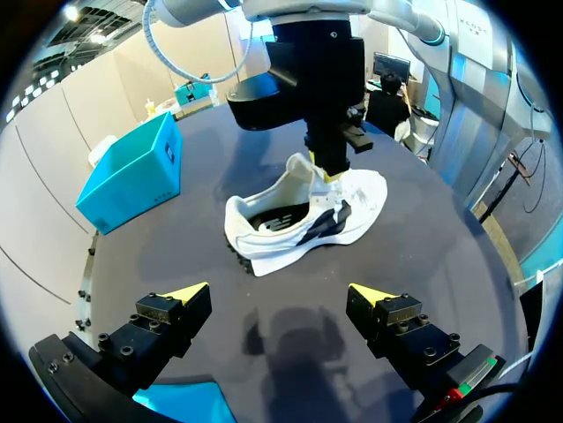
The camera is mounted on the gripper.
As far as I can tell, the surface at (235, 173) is 43.6 centimeters from the camera.
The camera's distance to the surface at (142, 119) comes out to 176.1 centimeters.
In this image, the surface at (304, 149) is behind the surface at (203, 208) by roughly 9.8 centimeters.
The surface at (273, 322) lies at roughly 22.6 centimeters from the camera.
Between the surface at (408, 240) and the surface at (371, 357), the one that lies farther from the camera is the surface at (408, 240).
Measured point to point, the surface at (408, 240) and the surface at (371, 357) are 20.7 centimeters apart.
